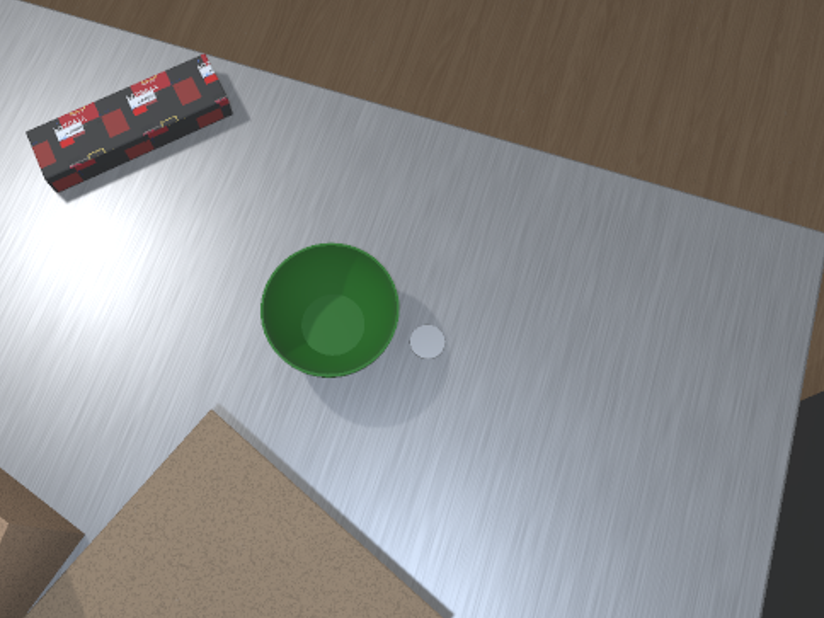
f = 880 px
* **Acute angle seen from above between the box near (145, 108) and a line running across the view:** 28 degrees
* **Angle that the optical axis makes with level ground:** 74 degrees
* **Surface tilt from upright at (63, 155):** 90 degrees
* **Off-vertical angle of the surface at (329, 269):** 33 degrees
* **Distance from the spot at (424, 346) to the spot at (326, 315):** 6 centimetres
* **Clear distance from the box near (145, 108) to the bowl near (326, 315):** 12 centimetres
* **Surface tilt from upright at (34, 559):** 0 degrees
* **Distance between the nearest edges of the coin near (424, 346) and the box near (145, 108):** 19 centimetres
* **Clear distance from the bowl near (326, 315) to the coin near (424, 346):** 2 centimetres
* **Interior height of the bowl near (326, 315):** 4 centimetres
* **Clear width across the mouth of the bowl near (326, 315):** 8 centimetres
